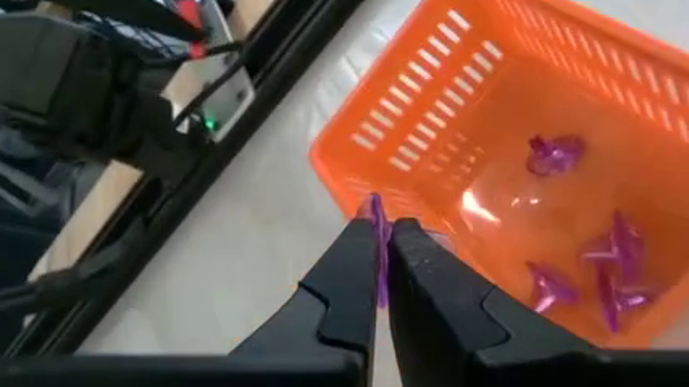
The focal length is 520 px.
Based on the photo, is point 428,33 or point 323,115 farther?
point 323,115

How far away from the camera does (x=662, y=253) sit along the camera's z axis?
0.597 feet

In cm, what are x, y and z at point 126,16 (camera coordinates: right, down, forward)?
(-5.4, -4.4, 12.6)

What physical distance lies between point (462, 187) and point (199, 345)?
218 millimetres

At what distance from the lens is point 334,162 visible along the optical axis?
0.807ft

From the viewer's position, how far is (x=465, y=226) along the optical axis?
9.49 inches

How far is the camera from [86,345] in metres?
0.489

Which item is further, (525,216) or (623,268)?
(525,216)

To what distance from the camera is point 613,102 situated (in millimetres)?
205

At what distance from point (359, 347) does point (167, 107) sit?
1.197 ft

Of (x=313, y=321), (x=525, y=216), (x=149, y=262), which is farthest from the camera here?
(x=149, y=262)

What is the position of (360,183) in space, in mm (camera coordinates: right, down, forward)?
(8, -5, 247)

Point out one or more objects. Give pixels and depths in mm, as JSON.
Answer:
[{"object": "orange basket", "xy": [667, 66], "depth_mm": 151}]

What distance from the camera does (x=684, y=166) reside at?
0.602 feet

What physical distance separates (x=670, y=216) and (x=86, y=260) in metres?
0.436

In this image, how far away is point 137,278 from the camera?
458 mm

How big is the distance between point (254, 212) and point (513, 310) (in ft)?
1.017

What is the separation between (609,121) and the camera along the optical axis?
208mm
